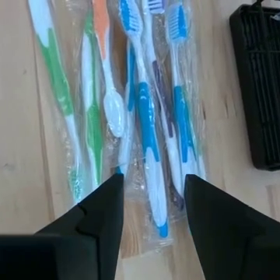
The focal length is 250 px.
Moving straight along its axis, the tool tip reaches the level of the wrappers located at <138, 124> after 0.086 m.
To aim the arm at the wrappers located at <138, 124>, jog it 0.005 m to the left and 0.000 m up.
